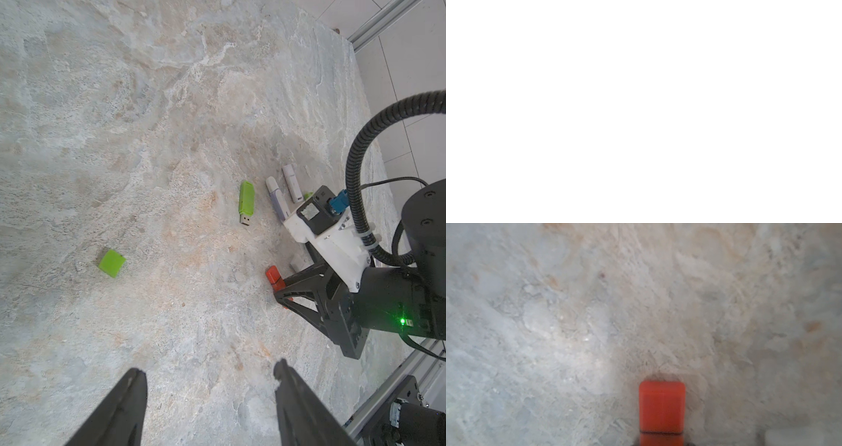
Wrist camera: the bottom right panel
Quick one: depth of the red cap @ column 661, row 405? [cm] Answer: That's 8.2 centimetres.
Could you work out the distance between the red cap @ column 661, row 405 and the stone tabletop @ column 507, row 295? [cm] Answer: They're about 6.7 centimetres apart.
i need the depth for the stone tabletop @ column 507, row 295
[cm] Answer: Approximately 8.2 centimetres.
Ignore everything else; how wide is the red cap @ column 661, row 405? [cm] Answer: It measures about 1.7 centimetres.
